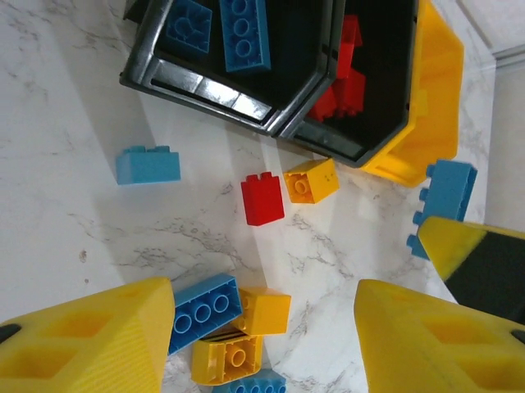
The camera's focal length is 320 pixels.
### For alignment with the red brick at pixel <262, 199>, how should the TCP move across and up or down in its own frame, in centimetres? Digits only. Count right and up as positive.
(-0.3, -6.5)

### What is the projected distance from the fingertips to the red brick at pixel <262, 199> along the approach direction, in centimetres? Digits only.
16.8

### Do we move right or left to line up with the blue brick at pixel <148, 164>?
left

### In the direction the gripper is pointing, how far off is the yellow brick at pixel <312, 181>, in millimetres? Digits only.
190

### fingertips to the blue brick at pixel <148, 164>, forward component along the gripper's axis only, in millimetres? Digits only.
111

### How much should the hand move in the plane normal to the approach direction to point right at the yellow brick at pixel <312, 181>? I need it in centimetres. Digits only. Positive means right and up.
(4.1, -5.9)

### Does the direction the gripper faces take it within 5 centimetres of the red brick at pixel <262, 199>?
No

